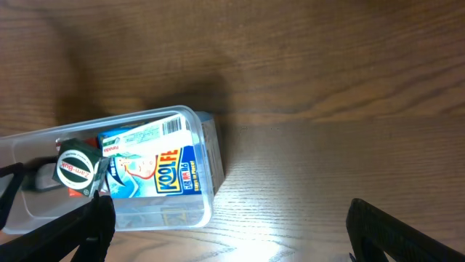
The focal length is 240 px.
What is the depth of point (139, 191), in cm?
34.1
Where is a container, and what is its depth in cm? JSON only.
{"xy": [173, 212], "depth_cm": 31.1}
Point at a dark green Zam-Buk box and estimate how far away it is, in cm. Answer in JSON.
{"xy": [81, 167], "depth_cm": 32.0}
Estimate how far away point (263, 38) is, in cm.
30.4
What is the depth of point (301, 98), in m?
0.303
